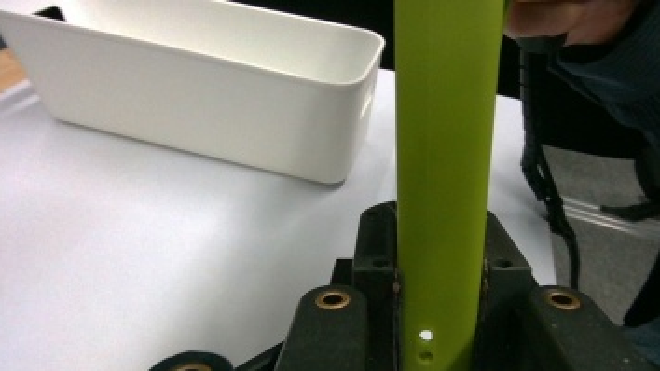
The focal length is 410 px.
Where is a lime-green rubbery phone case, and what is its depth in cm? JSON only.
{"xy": [448, 30], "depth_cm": 6.2}
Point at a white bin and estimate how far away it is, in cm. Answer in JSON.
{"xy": [228, 81], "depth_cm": 27.4}
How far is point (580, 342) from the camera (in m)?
0.062
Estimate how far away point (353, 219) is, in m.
0.313
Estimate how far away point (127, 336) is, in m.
0.225
